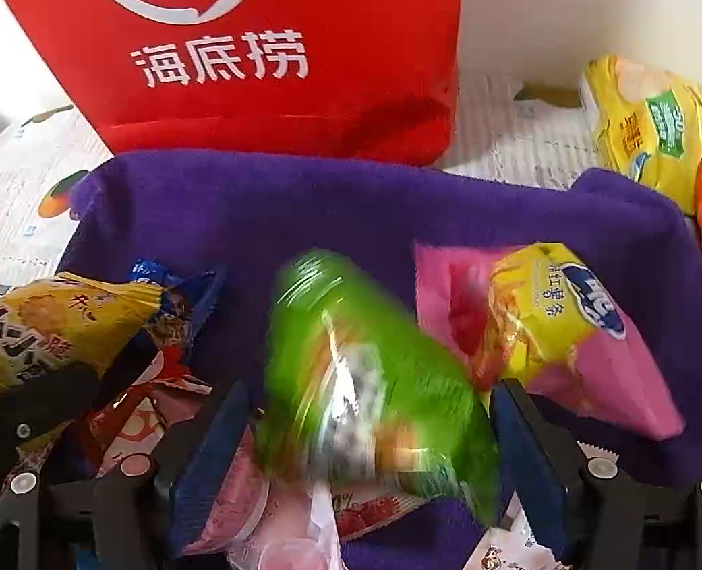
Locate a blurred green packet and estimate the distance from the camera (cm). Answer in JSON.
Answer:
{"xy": [375, 404], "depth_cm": 10.4}

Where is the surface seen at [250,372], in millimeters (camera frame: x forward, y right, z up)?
(186, -47, -41)

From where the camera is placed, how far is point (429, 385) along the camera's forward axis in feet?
0.346

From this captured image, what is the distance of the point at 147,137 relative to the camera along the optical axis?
0.726 ft

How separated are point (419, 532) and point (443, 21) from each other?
0.207 metres

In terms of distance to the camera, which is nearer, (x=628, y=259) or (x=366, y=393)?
(x=366, y=393)

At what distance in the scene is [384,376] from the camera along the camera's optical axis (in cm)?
10.6

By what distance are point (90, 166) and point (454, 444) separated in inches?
12.94

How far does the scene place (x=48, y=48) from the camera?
154mm

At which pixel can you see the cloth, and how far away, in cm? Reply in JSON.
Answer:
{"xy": [361, 209], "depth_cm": 20.0}

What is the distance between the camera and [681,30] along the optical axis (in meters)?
0.189

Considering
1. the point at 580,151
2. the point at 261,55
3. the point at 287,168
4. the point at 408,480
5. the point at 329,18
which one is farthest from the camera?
the point at 580,151

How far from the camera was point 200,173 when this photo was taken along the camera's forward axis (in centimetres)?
21.0

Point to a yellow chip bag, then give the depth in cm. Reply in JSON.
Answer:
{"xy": [665, 128], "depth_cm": 17.1}

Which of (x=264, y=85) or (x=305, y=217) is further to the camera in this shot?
(x=305, y=217)

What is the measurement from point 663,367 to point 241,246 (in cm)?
21.5

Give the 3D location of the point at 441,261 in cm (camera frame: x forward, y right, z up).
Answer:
(18.9, 4.2, 1.1)

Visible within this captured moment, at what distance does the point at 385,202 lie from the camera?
19.5 cm

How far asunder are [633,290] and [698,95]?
5.97 inches

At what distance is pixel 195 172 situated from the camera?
21.1 cm
